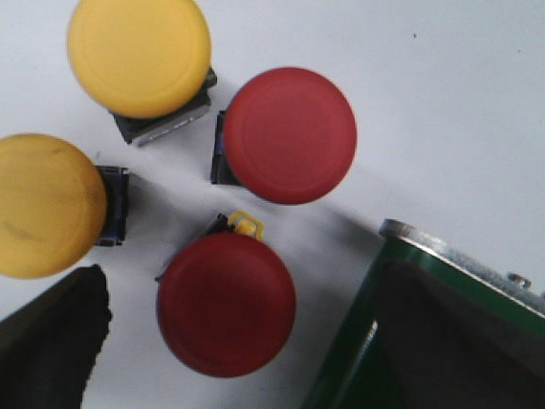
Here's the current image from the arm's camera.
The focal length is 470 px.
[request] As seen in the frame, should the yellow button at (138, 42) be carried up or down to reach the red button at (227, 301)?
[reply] down
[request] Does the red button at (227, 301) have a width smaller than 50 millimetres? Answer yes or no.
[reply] Yes
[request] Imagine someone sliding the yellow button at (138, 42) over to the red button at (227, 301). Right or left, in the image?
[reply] right
